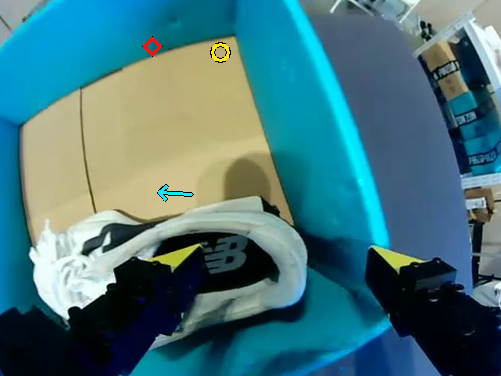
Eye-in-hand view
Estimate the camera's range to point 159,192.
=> 0.221 meters
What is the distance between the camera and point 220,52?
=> 0.232 meters
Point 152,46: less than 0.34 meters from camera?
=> yep
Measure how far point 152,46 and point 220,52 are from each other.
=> 0.083 meters
